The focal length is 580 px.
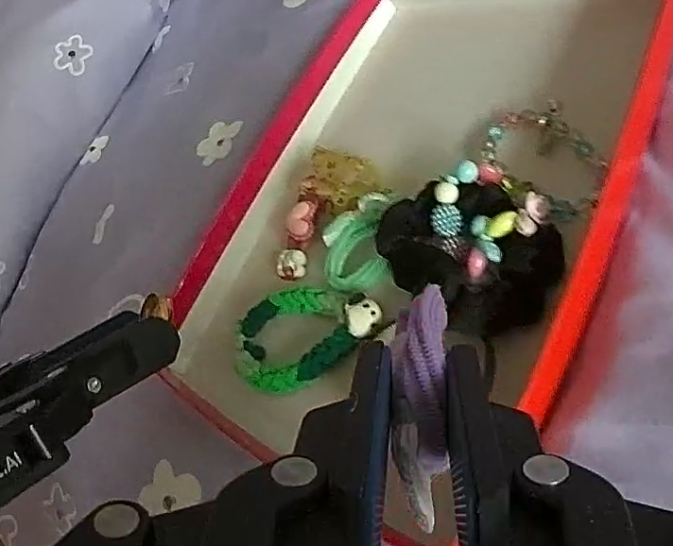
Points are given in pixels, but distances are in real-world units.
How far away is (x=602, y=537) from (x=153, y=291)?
13.83 inches

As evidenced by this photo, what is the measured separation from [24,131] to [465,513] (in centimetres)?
60.2

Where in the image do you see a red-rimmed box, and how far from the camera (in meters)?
(612, 194), 0.188 meters

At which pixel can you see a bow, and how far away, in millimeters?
(421, 372), 115 millimeters

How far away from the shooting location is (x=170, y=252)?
0.388 m

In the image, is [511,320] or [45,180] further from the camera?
[45,180]

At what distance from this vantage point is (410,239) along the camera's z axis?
246mm

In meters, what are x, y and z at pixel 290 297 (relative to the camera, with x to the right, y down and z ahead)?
(-0.023, 0.012, 0.286)

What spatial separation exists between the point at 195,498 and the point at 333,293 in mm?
124

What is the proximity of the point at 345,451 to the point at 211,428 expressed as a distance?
21.4 cm

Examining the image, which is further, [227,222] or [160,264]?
[160,264]

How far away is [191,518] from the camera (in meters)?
0.076

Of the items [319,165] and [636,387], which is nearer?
[636,387]

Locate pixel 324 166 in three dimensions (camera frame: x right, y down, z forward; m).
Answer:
(-0.006, -0.054, 0.297)

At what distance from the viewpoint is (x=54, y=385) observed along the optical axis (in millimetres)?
167

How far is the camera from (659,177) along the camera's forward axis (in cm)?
20.0

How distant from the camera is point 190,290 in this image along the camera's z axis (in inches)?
12.77

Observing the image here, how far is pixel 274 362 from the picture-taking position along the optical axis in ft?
0.935

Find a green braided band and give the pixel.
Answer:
(295, 345)

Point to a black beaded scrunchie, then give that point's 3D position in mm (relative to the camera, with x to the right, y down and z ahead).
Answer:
[474, 255], at (53, -6, 219)

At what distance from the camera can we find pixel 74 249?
0.491 meters
